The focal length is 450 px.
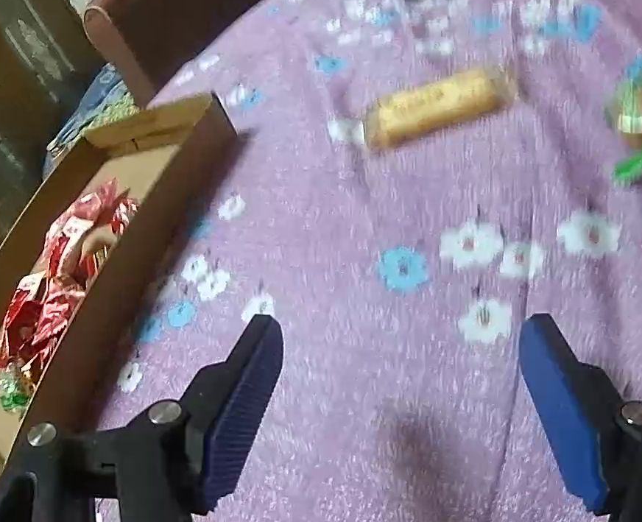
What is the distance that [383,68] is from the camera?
290mm

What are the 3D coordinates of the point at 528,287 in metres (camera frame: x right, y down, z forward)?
(0.074, 0.011, 0.151)

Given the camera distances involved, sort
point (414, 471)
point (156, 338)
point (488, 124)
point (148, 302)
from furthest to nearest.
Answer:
point (148, 302)
point (156, 338)
point (488, 124)
point (414, 471)

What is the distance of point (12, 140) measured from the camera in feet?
8.239

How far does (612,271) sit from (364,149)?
151mm

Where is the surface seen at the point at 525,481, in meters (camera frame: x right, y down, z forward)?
(0.057, 0.068, 0.114)

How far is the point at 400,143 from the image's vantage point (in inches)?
9.18

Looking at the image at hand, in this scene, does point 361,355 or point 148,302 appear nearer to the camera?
point 361,355

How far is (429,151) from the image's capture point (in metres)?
0.220

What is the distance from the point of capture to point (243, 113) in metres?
0.354

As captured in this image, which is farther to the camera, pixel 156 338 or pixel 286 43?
pixel 286 43

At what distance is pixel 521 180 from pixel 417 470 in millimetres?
127

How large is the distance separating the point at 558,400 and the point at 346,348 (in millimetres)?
101

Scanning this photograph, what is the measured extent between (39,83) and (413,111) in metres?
3.318

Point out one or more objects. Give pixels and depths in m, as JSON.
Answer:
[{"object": "yellow wrapped biscuit bar", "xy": [443, 107], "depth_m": 0.221}]

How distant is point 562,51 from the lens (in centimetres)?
21.3

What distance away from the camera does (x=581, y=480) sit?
0.065 metres

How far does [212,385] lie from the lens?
0.091m
